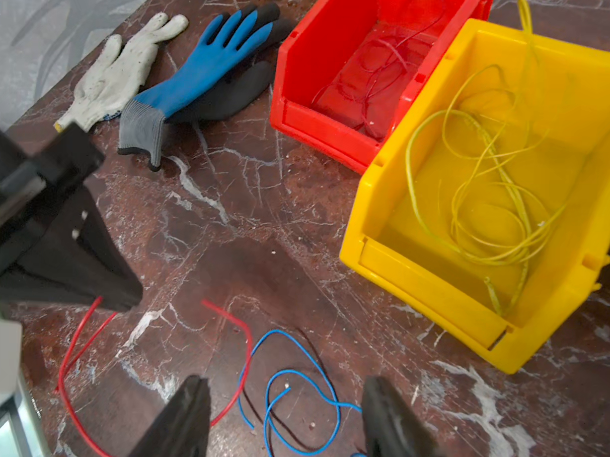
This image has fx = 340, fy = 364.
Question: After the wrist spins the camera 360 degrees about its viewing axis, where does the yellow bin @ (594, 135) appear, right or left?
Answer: Right

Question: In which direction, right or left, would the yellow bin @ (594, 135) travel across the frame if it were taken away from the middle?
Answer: Right

